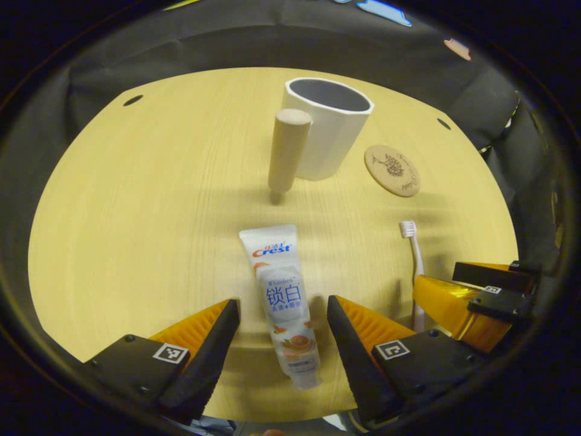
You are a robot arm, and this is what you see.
Is the separation between pixel column 238, row 254 and the camera under 20 centimeters? (Y/N)
Y.
Going by depth from the camera, is pixel column 241, row 137 the nearer one relative to pixel column 169, row 215? (Y/N)
N.
How far is pixel column 189, row 211 to pixel column 201, row 169?
5.6 centimeters.
What's the distance to pixel column 201, row 169 from the camera position?
18.6 centimeters.
How far does pixel column 189, row 211 lie from the point of view of this shot?
16.7 centimeters.
Depth of pixel column 245, row 274 from the viewer?
15.3 centimeters.
